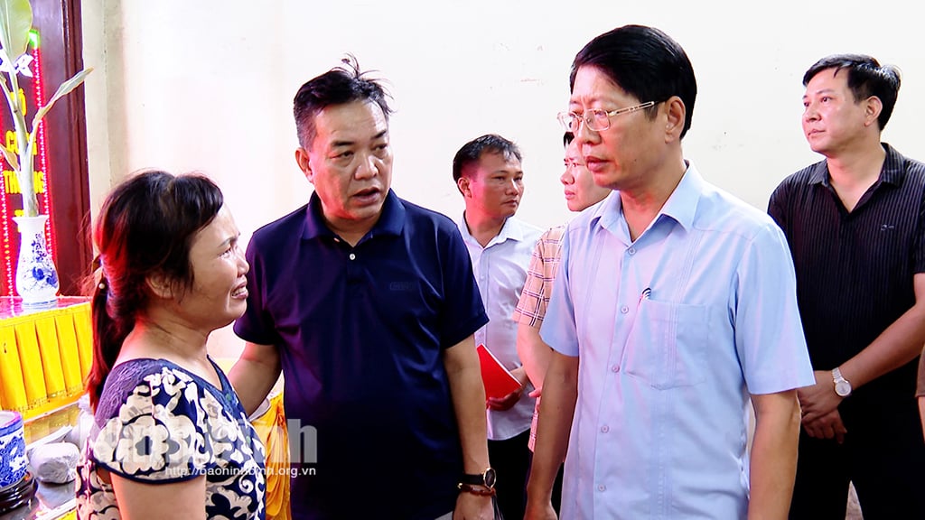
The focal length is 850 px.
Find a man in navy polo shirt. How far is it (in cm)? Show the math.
Location: (368, 328)
Endpoints: (322, 76), (400, 516)
Size in the image = sqrt((400 - 322)^2 + (516 - 76)^2) = 447 px
True size ≈ 74.8 cm
Distance = focal length * true size / size in the image = 850 * 74.8 / 447 = 142.2 cm
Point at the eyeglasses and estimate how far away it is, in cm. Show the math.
Location: (595, 117)
Endpoints: (560, 122), (654, 106)
Size in the image = sqrt((654 - 560)^2 + (122 - 106)^2) = 95 px
True size ≈ 14.4 cm
Distance = focal length * true size / size in the image = 850 * 14.4 / 95 = 128.8 cm
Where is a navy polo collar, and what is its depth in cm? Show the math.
Location: (378, 228)
Endpoints: (305, 222), (405, 216)
Size in the image = sqrt((405 - 305)^2 + (222 - 216)^2) = 100 px
True size ≈ 16.9 cm
Distance = focal length * true size / size in the image = 850 * 16.9 / 100 = 143.6 cm
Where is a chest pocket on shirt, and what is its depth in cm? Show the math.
Location: (668, 344)
Endpoints: (649, 385), (686, 304)
Size in the image = sqrt((686 - 649)^2 + (385 - 304)^2) = 89 px
True size ≈ 12.9 cm
Distance = focal length * true size / size in the image = 850 * 12.9 / 89 = 123.2 cm
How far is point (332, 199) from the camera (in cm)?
142.0
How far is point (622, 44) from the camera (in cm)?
124.4
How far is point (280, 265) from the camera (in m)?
1.445
